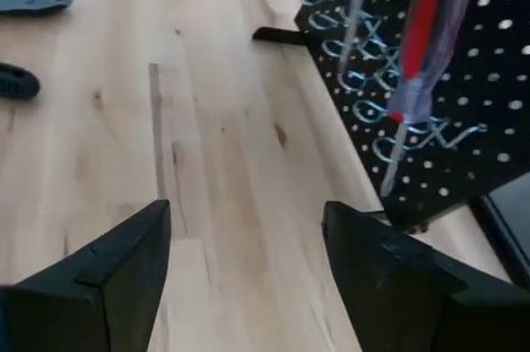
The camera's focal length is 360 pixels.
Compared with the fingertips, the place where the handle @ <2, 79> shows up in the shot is higher.
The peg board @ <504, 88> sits 24.8 centimetres from the gripper's fingertips.
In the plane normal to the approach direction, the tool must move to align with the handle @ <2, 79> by 18.4 centimetres to the left and 0.7 centimetres up.
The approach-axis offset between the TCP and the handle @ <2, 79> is 20.2 centimetres.
